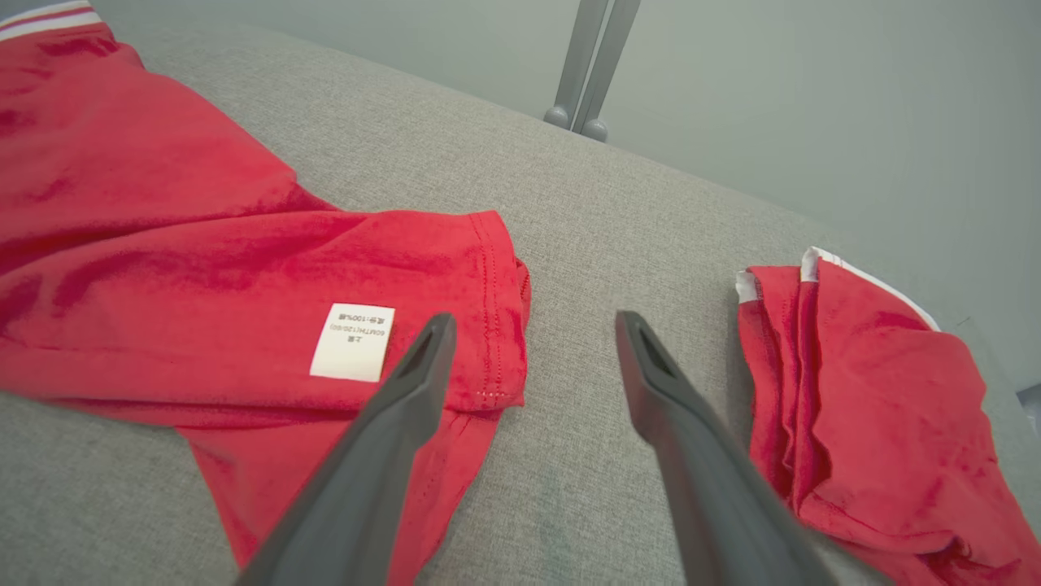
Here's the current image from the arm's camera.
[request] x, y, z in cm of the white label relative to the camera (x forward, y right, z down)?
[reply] (16.3, -6.6, 1.7)
